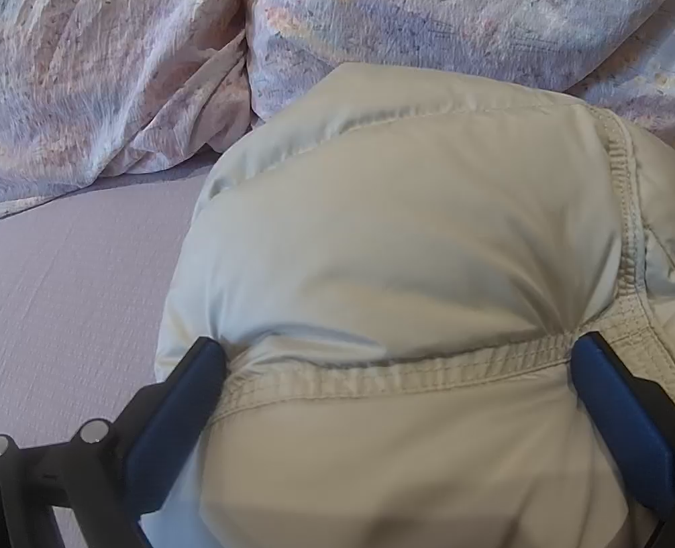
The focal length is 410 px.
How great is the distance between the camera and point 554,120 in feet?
0.361

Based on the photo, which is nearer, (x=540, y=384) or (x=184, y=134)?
(x=540, y=384)

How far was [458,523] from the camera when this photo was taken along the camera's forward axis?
8.0 cm

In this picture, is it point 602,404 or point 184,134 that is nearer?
point 602,404

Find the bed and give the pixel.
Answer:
(15, 303)

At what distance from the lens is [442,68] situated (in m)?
0.239

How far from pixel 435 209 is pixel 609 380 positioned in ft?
0.204

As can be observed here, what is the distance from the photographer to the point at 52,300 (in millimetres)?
226

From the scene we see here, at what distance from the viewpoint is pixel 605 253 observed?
0.102 meters

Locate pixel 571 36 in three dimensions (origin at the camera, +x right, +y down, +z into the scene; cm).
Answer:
(14.8, -15.3, 20.3)

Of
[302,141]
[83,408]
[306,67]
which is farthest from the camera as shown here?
[306,67]

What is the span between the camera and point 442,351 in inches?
3.88

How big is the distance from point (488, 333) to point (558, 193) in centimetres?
4.6

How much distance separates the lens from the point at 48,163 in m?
0.281

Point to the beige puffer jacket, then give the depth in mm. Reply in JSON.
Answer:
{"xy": [404, 209], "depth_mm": 102}

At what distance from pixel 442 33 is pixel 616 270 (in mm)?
192

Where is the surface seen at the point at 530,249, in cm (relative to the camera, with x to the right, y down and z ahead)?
(5.1, -0.6, 10.1)

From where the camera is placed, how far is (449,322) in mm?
98

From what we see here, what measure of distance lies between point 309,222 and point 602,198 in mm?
86
